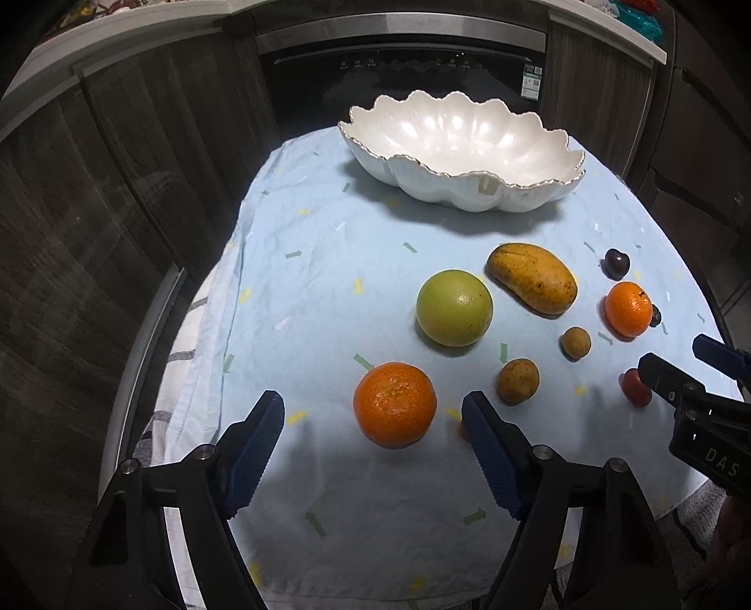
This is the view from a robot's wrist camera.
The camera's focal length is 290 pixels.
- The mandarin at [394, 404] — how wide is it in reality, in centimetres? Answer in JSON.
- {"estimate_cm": 4.3}
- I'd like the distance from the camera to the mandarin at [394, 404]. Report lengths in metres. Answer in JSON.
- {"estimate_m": 0.137}
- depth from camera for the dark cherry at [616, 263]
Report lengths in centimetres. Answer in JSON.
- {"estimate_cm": 19.4}
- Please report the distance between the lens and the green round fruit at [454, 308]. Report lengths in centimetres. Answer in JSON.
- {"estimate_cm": 15.8}
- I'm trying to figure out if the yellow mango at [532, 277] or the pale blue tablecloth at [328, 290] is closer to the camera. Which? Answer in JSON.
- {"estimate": "yellow mango"}
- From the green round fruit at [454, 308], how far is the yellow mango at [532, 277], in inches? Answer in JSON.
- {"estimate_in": 2.9}
